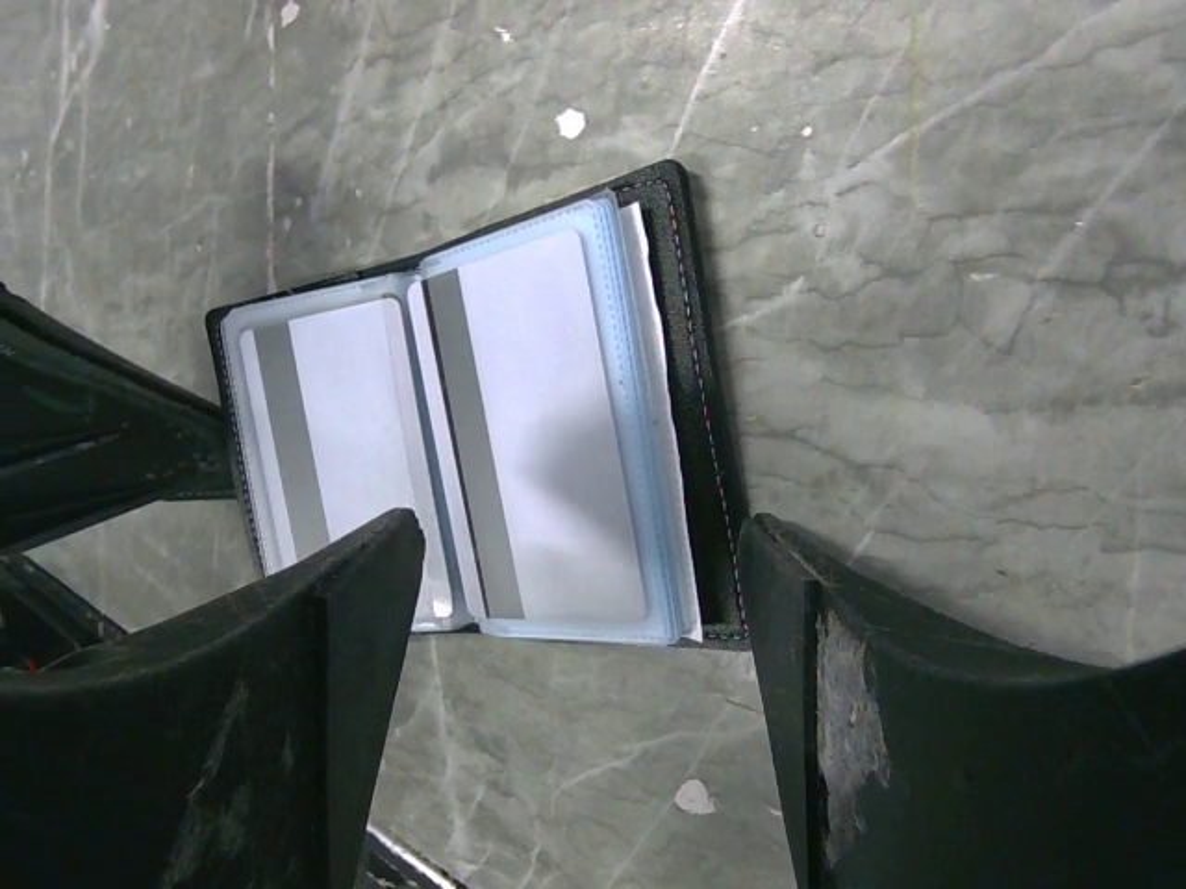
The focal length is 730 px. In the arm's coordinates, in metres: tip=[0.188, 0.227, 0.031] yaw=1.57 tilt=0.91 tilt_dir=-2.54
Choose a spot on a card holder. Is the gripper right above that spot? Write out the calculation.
Card holder: at (669, 439)
Spot straight below the gripper: (616, 512)
Offset right in the picture ~ 0.011 m
Offset up in the picture ~ 0.016 m
Picture right, in the arm's axes = (cos(yaw), sin(yaw)) = (cos(1.57), sin(1.57)) = (0.001, 1.000)
Picture up, in the arm's axes = (-sin(yaw), cos(yaw)) = (-1.000, 0.001)
Move = offset right * picture right + offset up * picture up = 0.011 * (0.001, 1.000) + 0.016 * (-1.000, 0.001) = (-0.016, 0.011) m
Target = tip + move = (0.188, 0.227) + (-0.016, 0.011) = (0.172, 0.238) m
Length of the move = sqrt((-0.016)**2 + 0.011**2) = 0.019 m
Lined up (within 0.02 m)? 0.019 < 0.02, so yes
